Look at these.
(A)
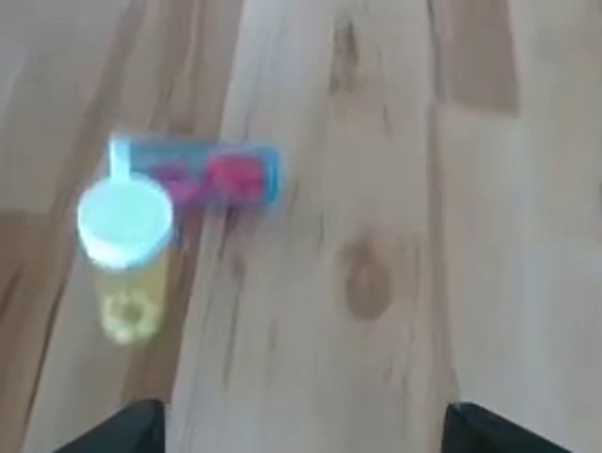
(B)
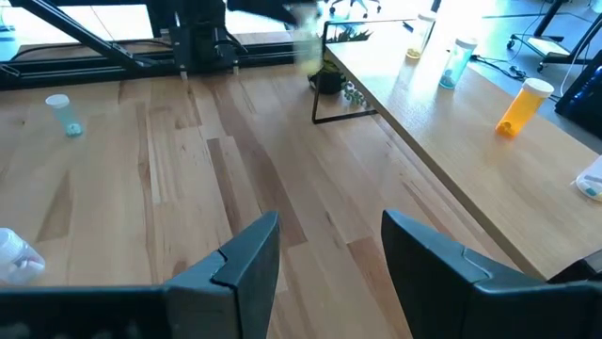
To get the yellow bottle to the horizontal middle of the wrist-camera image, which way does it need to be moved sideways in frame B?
left
